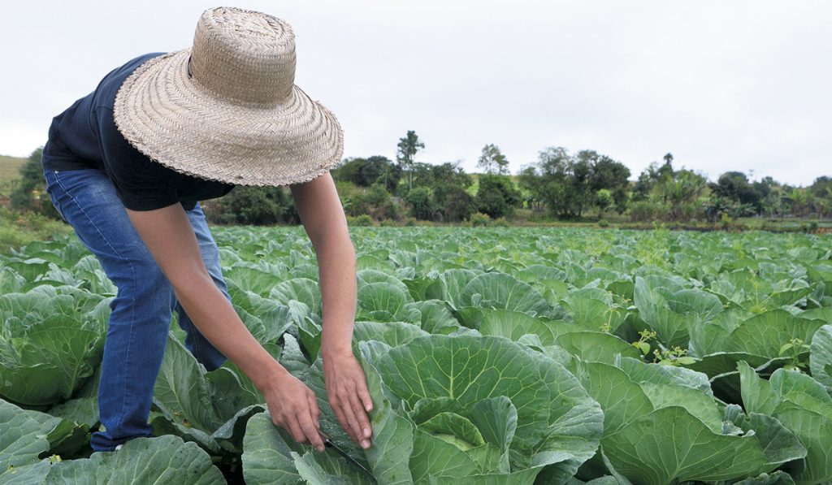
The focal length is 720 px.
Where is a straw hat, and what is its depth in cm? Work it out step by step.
Location: (230, 106)
Edge pixels: (125, 80), (343, 136)
Span in the image = √((343 − 125)² + (136 − 80)²) = 225 px
Real span ≈ 44.3 cm
Distance from the camera = focal length × real span / span in the image = 720 × 44.3 / 225 = 141.8 cm
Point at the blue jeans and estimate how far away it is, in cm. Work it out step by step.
Location: (132, 301)
Edge pixels: (104, 174), (151, 434)
Span in the image = √((151 − 104)² + (434 − 174)²) = 264 px
Real span ≈ 64.1 cm
Distance from the camera = focal length × real span / span in the image = 720 × 64.1 / 264 = 174.8 cm
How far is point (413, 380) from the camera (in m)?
1.38
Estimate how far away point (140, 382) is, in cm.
171.9
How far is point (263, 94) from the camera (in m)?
1.43
